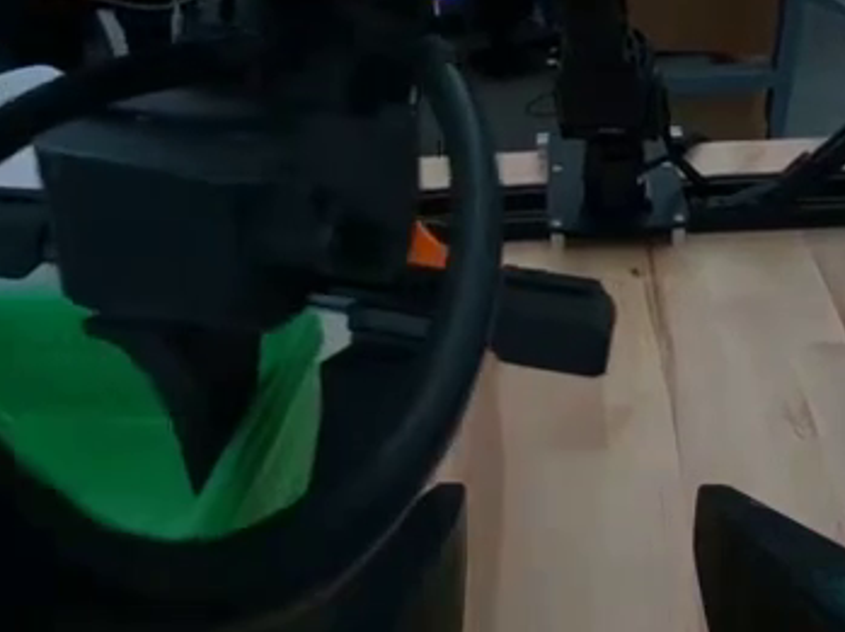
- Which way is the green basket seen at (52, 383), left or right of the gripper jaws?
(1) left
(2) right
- 1
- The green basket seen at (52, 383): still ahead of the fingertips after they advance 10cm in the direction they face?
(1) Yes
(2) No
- 1
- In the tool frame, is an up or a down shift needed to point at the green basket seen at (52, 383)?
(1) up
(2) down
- 2
